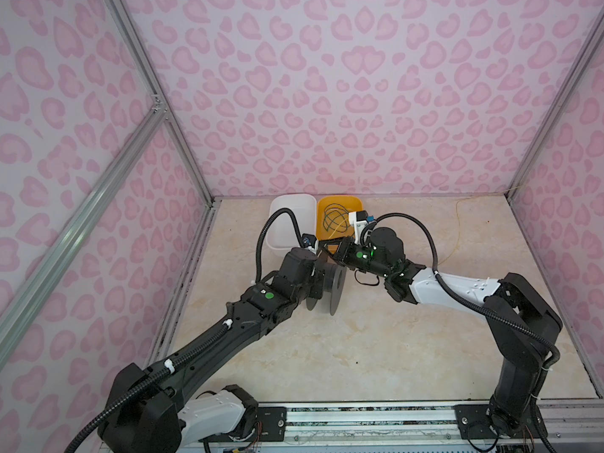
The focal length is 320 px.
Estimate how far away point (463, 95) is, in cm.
96.6
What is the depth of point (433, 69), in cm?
90.5
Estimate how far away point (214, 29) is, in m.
0.826
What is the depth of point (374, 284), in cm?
77.8
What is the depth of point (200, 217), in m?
1.227
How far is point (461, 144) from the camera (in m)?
1.097
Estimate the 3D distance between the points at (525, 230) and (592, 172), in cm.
34.0
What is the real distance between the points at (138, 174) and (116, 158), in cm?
10.7
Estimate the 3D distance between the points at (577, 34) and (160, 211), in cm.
127.1
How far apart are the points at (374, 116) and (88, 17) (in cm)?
74.5
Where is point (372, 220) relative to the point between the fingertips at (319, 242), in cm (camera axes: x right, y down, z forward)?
13.5, -5.9, -2.7
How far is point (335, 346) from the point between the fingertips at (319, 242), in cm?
29.5
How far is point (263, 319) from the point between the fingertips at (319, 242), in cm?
31.1
